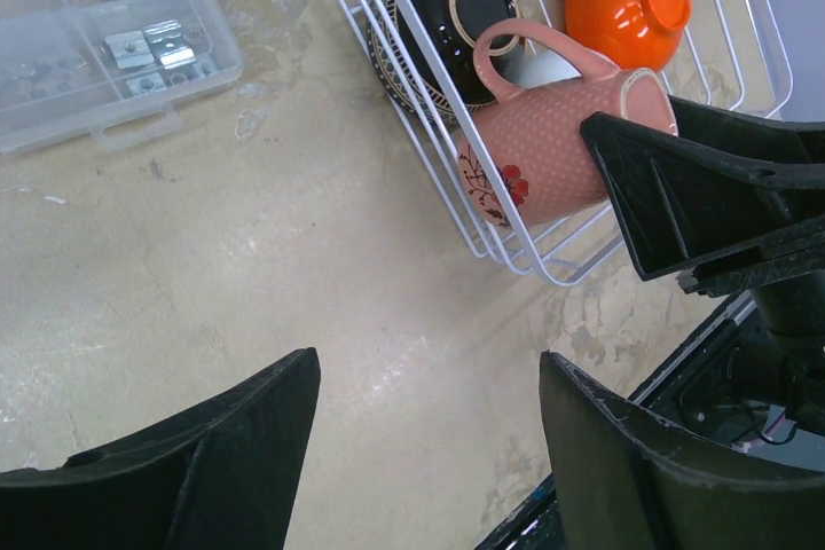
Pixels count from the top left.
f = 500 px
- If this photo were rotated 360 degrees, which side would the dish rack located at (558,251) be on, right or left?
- right
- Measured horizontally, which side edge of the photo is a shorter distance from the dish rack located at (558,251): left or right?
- right
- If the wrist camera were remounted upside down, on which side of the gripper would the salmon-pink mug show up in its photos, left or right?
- left
